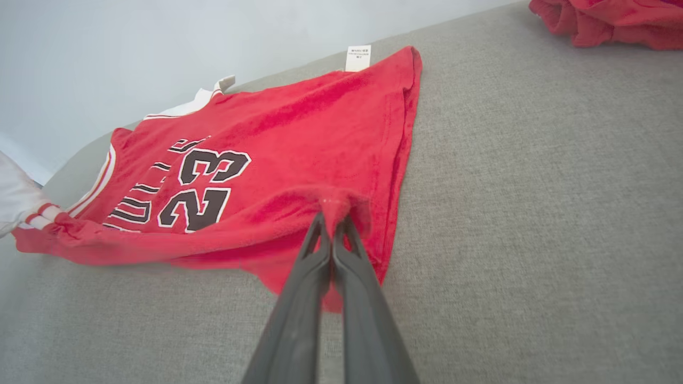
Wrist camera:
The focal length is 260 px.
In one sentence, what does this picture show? A gripper is holding part of a red number 23 jersey on a grey surface.
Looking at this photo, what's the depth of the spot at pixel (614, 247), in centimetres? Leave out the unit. 13.2
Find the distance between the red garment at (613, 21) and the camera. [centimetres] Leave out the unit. 18.1
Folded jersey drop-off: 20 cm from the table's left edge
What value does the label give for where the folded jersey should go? The label gives 20 cm from the table's left edge.
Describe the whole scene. A gripper with two dark fingers is pinching the edge of a red sports jersey that lies on a grey surface. The jersey has the number 23 in black with white outlines, white and striped trim, and a small white tag at its edge. Another piece of red fabric lies at the top right, and a pale area is visible at the top left.
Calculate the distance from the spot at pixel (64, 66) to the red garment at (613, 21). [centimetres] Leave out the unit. 99.9
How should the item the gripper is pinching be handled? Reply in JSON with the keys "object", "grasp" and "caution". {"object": "red jersey", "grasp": "pinch the fabric at an edge or corner", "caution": "lift slowly so the cloth does not bunch up or slip out"}
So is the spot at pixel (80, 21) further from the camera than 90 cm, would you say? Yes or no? No
